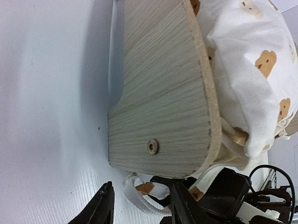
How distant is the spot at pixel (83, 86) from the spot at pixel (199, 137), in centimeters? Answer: about 16.5 cm
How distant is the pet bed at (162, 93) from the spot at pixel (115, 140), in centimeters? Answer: about 9.4 cm
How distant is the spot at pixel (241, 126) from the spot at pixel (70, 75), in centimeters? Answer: about 19.9 cm
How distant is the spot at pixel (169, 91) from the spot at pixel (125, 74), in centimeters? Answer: about 8.0 cm
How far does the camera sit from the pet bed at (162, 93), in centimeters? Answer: about 11.7 cm
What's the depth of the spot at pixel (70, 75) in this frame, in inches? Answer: about 7.5 in
